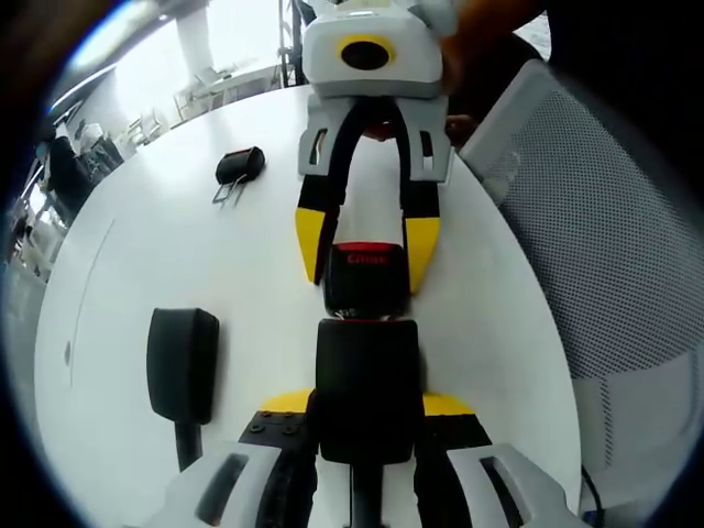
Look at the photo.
Prompt: Find which of the spot at pixel (446, 144) and the spot at pixel (543, 189) lies farther from the camera.
Response: The spot at pixel (543, 189) is more distant.

Prompt: whats closer to the camera the spot at pixel (351, 468) or the spot at pixel (552, 227)
Response: That would be the spot at pixel (351, 468).

Prompt: Checking: how far is the spot at pixel (382, 128) from my camera right now? (in millimeters)
Response: The camera is 157 mm from the spot at pixel (382, 128).

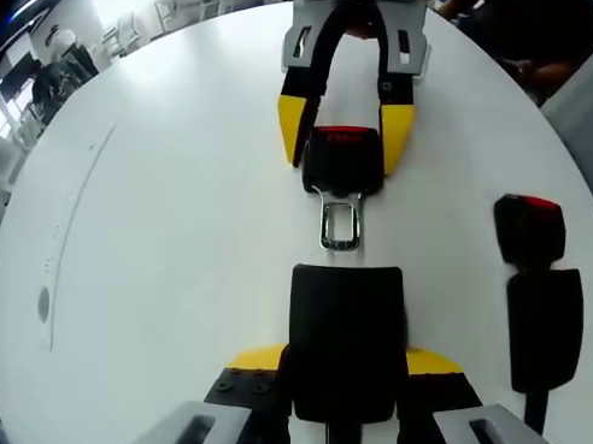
Prompt: Find which of the spot at pixel (493, 309) and the spot at pixel (186, 238) lies farther from the camera.
Response: The spot at pixel (186, 238) is more distant.

Prompt: whats closer to the camera the spot at pixel (485, 284) or the spot at pixel (433, 211)
Response: That would be the spot at pixel (485, 284).

Prompt: Checking: how far is the spot at pixel (298, 217) from my camera right now? (in millimeters)
Response: The camera is 163 mm from the spot at pixel (298, 217).

